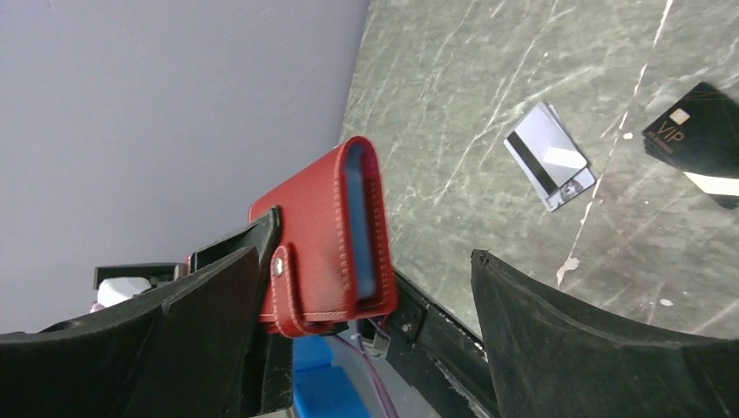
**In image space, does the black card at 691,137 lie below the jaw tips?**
no

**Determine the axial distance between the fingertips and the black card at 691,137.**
~6 inches

